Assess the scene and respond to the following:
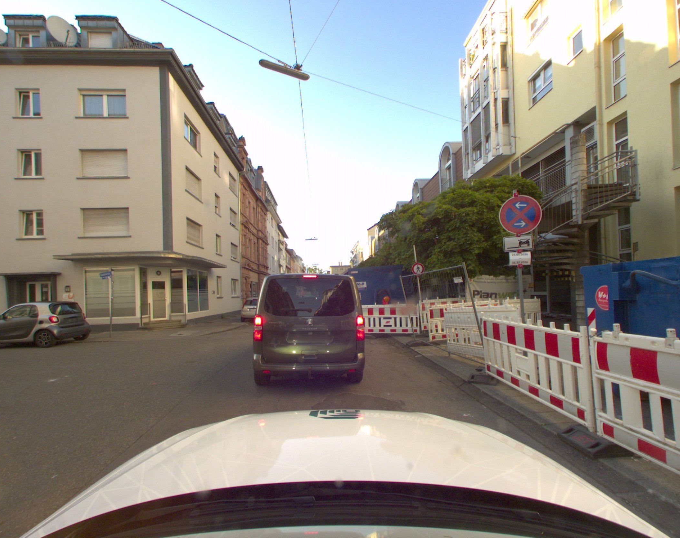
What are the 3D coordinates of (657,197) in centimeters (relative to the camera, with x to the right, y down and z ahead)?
(918, -202, 954)

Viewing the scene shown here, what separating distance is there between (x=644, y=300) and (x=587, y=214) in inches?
233

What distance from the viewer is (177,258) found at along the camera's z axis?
585 inches

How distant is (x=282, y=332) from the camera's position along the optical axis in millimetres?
4800

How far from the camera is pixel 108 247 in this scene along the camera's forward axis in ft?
46.3

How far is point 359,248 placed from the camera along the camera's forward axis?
72.6 metres

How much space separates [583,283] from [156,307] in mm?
16600

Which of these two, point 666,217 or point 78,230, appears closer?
point 666,217

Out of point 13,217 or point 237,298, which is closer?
point 13,217

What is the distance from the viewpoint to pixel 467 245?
966cm

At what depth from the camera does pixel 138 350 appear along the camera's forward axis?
883 cm

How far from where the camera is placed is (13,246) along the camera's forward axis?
45.1 ft

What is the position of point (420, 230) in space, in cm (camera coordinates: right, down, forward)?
(321, -148, 1286)

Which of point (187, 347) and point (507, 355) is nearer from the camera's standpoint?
point (507, 355)

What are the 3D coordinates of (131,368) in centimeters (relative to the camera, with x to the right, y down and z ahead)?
(-462, 217, 660)

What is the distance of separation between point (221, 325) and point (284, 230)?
38.8m

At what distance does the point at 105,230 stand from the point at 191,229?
4009mm

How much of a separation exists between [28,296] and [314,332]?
16.9m

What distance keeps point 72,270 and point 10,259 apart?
2.81 m

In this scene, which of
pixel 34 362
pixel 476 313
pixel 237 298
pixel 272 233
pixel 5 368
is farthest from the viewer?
pixel 272 233

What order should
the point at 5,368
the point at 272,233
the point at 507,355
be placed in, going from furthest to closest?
1. the point at 272,233
2. the point at 5,368
3. the point at 507,355

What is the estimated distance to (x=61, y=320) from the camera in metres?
10.5

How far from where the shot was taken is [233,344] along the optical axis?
9.48 meters
